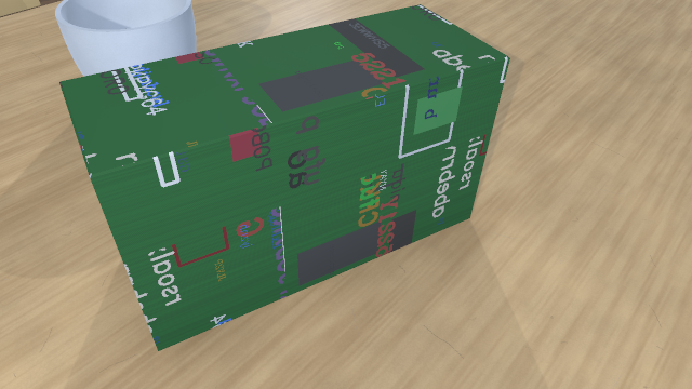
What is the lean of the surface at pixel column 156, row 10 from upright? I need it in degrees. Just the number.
4
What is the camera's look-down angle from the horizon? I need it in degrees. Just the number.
41
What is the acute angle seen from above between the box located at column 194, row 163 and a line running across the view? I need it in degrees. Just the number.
30
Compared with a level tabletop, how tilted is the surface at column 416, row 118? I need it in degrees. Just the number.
90
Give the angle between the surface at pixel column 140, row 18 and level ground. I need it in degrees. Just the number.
84
